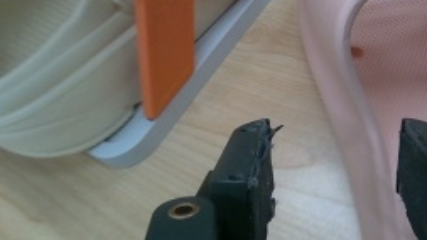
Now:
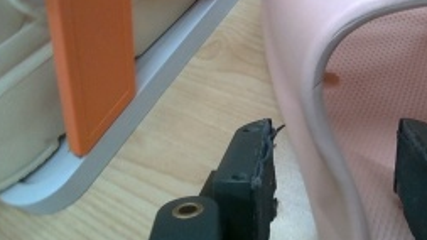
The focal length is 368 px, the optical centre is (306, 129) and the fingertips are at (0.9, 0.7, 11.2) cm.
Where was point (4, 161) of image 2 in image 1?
[94, 122]
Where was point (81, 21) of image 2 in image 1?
[159, 7]
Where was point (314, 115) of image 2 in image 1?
[348, 77]
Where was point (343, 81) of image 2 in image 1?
[366, 53]
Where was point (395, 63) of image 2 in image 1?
[410, 37]
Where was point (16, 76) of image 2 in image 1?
[108, 52]
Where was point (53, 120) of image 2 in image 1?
[131, 90]
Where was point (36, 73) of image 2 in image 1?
[122, 51]
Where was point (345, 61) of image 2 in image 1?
[367, 37]
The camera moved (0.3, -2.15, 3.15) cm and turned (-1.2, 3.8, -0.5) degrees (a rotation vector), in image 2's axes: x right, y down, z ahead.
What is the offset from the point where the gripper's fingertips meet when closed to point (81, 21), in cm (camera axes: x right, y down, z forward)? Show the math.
Same point in image 1: (159, 7)
Lens distortion: small
With the camera's turn undone = (159, 7) rotated by (1.2, -3.8, 0.5) degrees = (130, -7)
Parallax in x = 130 - 81 = 49 px
Pixels from centre = 130 - 306 = -176 px
Depth = (focal length * move right - pixels from centre * move ahead) / parallax = (368 * 0.3 - (-176) * 3.15) / 49 = (110.4 - (-554.4)) / 49 = 664.8 / 49 = 13.6 cm
Right of the camera = (x - centre x) * depth / focal length = (81 - 306) * 13.6 / 368 = -8.3 cm
Down from the camera = (y - centre y) * depth / focal length = (21 - 129) * 13.6 / 368 = -4.0 cm
Offset = (right, down, depth) - fingertips = (-8.3, -4.0, 13.6) - (0.9, 0.7, 11.2) = (-9.2, -4.7, 2.4) cm
Between the fingers? no
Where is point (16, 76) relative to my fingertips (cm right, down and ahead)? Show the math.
Same point in image 1: (108, 52)
Lens distortion: small
With the camera's turn undone = (108, 52) rotated by (1.2, -3.8, 0.5) degrees = (75, 39)
Parallax in x = 75 - 16 = 59 px
Pixels from centre = 75 - 306 = -231 px
Depth = (focal length * move right - pixels from centre * move ahead) / parallax = (368 * 0.3 - (-231) * 3.15) / 59 = (110.4 - (-727.65)) / 59 = 838.05 / 59 = 14.2 cm
Right of the camera = (x - centre x) * depth / focal length = (16 - 306) * 14.2 / 368 = -11.2 cm
Down from the camera = (y - centre y) * depth / focal length = (76 - 129) * 14.2 / 368 = -2.0 cm
Offset = (right, down, depth) - fingertips = (-11.2, -2.0, 14.2) - (0.9, 0.7, 11.2) = (-12.1, -2.7, 3.0) cm
Between the fingers? no
